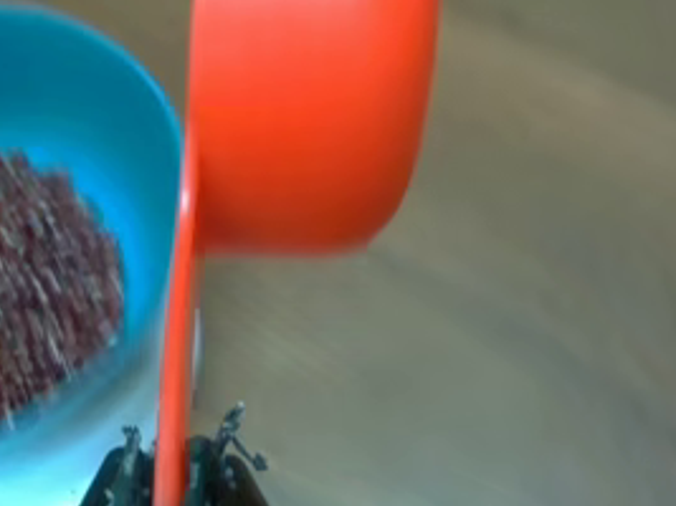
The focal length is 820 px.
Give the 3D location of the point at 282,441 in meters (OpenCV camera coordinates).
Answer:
(-0.022, 0.070, 0.314)

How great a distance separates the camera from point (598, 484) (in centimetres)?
32.2

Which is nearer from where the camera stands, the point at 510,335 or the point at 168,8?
the point at 510,335

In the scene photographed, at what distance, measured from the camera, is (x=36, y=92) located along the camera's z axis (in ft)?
0.97

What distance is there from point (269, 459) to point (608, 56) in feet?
0.87

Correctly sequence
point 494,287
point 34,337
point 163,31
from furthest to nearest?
point 163,31 → point 494,287 → point 34,337

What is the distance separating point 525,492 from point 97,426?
0.511 feet

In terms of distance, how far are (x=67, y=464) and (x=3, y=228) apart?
8.7 cm

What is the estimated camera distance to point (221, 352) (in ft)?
1.08

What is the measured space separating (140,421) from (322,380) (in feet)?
0.26

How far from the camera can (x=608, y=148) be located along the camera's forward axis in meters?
0.41

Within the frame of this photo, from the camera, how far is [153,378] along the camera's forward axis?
277 millimetres

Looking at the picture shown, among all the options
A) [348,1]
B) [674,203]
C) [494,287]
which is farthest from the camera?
[674,203]

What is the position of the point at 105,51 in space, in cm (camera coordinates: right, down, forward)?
(-7.9, -6.8, 26.8)

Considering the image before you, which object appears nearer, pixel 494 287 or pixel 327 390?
pixel 327 390

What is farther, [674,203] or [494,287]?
[674,203]

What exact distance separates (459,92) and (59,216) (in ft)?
0.70

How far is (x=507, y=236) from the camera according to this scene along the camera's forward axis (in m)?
0.38

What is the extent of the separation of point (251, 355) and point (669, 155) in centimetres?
22.0

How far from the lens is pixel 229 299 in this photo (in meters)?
0.34

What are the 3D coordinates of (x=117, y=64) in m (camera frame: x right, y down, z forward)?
(-0.075, -0.064, 0.268)

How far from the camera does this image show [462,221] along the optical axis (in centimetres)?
37.6

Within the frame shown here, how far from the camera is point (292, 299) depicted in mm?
345
